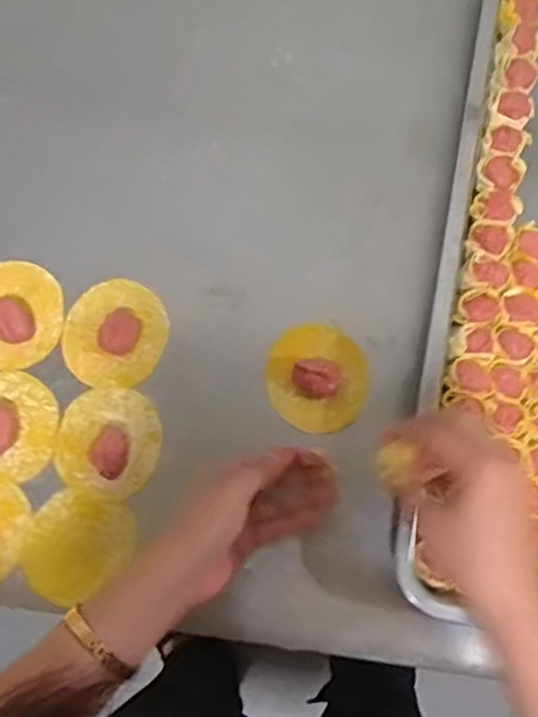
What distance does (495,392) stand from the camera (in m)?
0.522

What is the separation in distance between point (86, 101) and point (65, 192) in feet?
0.267

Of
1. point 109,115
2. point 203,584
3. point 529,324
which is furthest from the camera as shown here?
point 109,115

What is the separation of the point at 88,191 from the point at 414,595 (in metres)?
0.450

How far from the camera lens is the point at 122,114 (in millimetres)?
652

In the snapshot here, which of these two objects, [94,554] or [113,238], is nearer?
[94,554]

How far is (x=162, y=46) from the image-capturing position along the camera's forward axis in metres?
0.648

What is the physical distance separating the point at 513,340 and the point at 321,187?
0.663ft

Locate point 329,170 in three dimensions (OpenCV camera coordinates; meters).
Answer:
(0.051, -0.158, 0.599)

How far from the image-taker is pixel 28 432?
56.0 centimetres

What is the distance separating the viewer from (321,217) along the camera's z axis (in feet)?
1.923

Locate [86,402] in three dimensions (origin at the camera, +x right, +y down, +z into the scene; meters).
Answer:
(-0.141, 0.034, 0.560)

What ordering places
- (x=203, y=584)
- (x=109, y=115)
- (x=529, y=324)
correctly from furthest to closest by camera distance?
(x=109, y=115)
(x=529, y=324)
(x=203, y=584)

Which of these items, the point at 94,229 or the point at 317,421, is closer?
the point at 317,421

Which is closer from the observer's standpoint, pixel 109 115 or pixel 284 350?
pixel 284 350

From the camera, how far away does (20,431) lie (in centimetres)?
55.9

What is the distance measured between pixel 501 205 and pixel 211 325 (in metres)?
0.249

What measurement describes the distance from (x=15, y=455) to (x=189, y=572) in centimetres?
19.9

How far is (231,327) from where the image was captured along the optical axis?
56.5 cm

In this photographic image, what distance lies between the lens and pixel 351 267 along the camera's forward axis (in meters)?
0.578

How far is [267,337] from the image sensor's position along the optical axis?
566 millimetres

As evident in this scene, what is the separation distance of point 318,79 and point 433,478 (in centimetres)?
37.5

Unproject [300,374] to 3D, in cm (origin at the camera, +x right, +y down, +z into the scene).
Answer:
(2.4, 1.2, 54.0)
